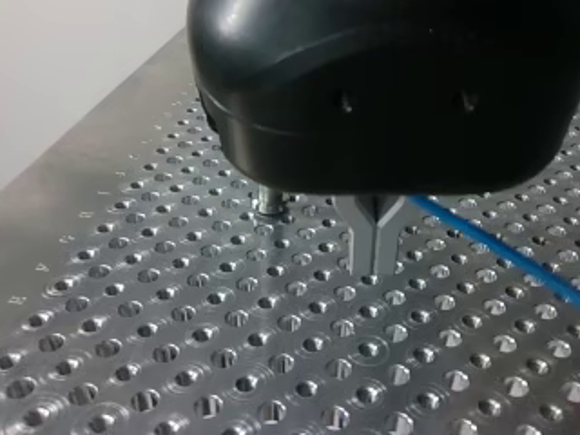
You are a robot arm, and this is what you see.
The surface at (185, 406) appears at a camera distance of 6.9in.
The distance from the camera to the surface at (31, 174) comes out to 11.7in.
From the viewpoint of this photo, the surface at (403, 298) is 8.7in away.
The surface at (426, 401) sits 7.0in from the camera.
